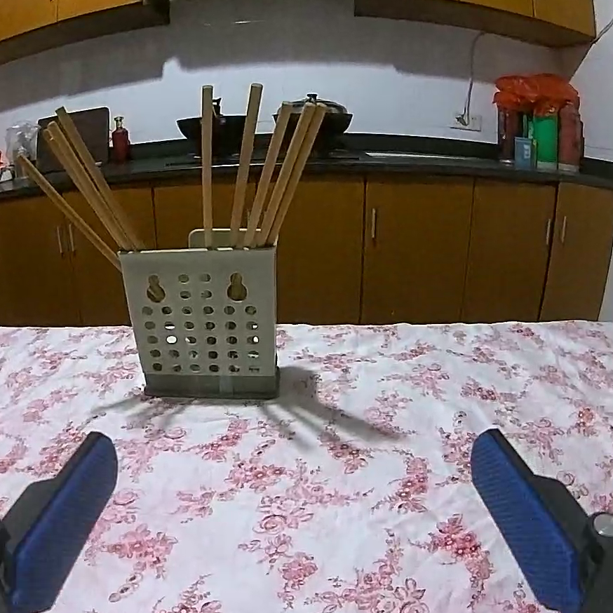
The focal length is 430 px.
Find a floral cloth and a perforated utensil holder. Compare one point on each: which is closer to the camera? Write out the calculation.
Floral cloth: at (307, 557), depth ≈ 23.2 cm
Perforated utensil holder: at (202, 307), depth ≈ 35.7 cm
Comparison: 23.2 < 35.7
Answer: floral cloth
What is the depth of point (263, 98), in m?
1.833
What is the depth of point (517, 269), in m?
1.579
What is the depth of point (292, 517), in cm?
26.3
